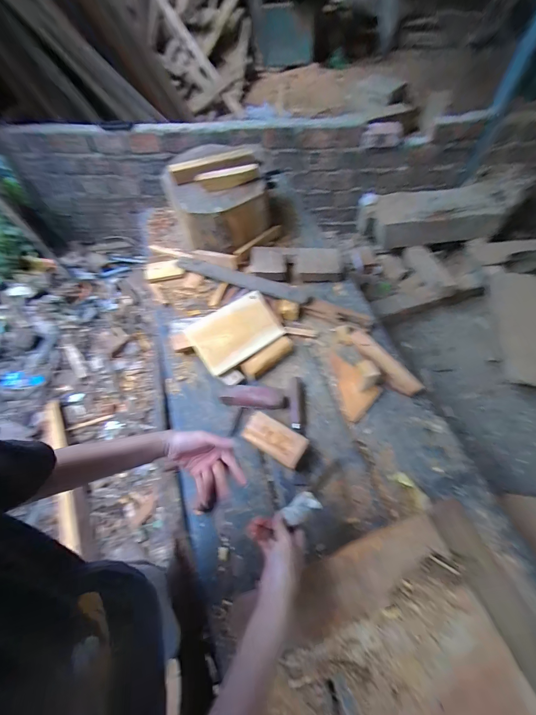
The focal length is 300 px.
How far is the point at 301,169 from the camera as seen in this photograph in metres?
1.77

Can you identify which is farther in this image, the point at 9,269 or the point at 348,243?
the point at 348,243

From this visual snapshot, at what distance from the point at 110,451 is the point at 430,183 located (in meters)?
2.24

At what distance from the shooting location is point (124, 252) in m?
2.01

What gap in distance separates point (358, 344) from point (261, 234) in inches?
21.45

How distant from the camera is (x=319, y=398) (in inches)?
31.48

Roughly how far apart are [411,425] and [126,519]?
109.9 centimetres

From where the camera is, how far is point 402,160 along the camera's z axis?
174.4 cm

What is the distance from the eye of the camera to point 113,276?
1844 millimetres

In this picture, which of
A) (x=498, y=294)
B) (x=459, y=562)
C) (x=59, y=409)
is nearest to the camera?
(x=459, y=562)

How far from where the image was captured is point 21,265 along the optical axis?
177.6 centimetres

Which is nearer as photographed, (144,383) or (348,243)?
(144,383)

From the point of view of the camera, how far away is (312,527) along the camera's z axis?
0.64 m

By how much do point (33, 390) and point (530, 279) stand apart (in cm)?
257.3

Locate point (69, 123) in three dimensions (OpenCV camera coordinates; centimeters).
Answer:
(-101.6, -120.1, 154.3)

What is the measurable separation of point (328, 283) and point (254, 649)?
0.92m

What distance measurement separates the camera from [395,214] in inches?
68.31

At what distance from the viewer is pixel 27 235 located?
1718 millimetres

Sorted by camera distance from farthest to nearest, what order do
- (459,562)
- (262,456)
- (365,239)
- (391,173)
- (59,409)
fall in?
(365,239) → (391,173) → (59,409) → (262,456) → (459,562)

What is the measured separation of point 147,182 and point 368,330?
162.9cm

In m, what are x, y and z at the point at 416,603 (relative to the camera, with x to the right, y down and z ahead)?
(0.222, 0.368, 0.449)

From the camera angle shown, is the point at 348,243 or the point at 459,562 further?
the point at 348,243

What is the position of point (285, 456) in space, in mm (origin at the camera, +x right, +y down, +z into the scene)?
(38, 222, 673)
